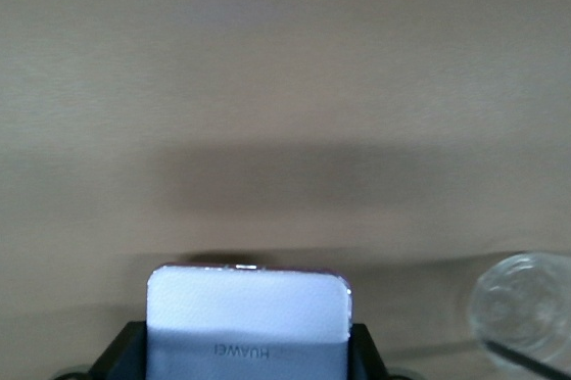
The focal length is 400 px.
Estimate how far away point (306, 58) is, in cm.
17.3
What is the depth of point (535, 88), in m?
0.190
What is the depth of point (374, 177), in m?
0.185
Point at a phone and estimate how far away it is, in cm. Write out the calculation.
Pixel: (247, 341)
Endpoints: (147, 351), (347, 351)
Size in the image = 347 - 147 = 200 px
Actual size ~ 7.1 cm
Distance from the camera = focal length * actual size / size in the image = 400 * 7.1 / 200 = 14.2 cm
